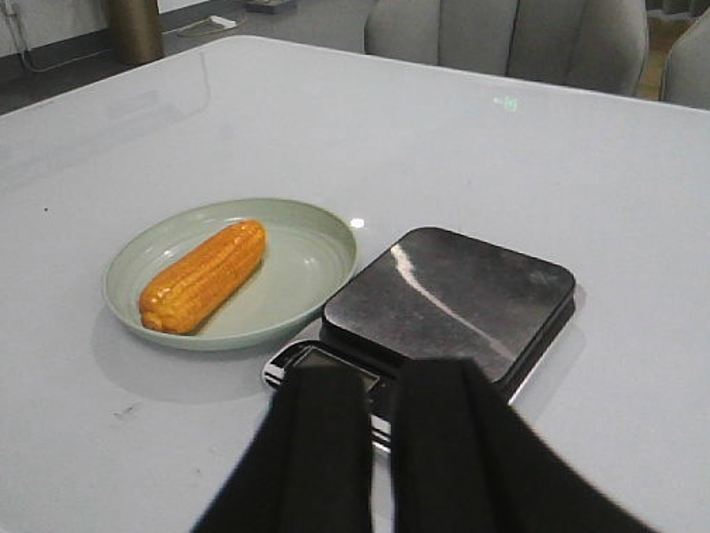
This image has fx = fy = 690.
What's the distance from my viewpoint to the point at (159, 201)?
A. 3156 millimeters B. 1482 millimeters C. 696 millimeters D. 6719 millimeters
C
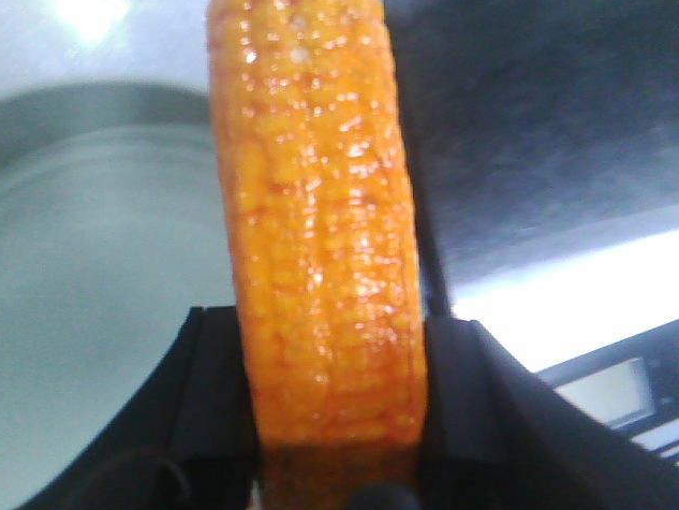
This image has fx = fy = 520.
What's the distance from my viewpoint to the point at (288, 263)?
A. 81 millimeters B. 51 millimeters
A
